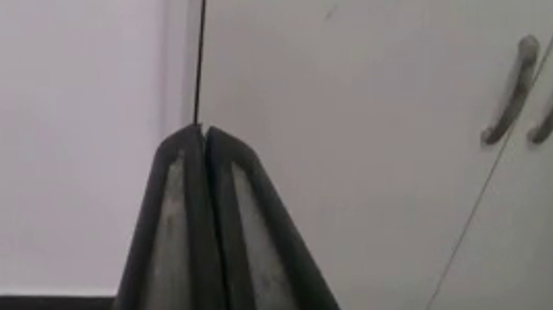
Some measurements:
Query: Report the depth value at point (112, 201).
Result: 0.96m.
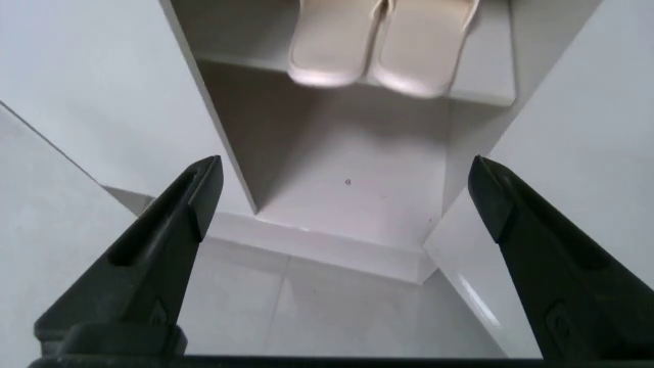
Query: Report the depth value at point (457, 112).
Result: 0.48m.
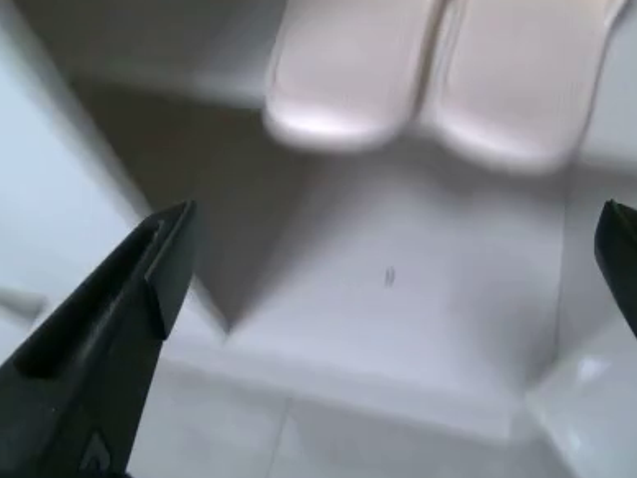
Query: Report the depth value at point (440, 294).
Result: 0.43m.
